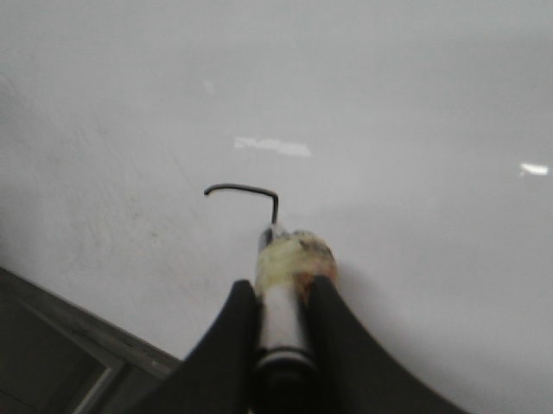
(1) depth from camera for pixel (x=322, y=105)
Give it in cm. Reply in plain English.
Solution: The estimated depth of pixel (x=322, y=105) from the camera is 18.4 cm.
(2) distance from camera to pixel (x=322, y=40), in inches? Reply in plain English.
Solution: The camera sees pixel (x=322, y=40) at a depth of 7.1 in.
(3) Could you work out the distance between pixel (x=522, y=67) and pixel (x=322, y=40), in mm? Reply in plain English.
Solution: Going straight from pixel (x=522, y=67) to pixel (x=322, y=40) covers 77 mm.
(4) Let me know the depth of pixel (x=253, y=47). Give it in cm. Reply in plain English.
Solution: From the lens, pixel (x=253, y=47) is about 20.0 cm away.
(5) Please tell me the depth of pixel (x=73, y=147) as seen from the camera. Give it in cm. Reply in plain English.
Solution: From where the picture was taken, pixel (x=73, y=147) is about 28.4 cm away.
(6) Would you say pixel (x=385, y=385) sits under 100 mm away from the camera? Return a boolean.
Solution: true
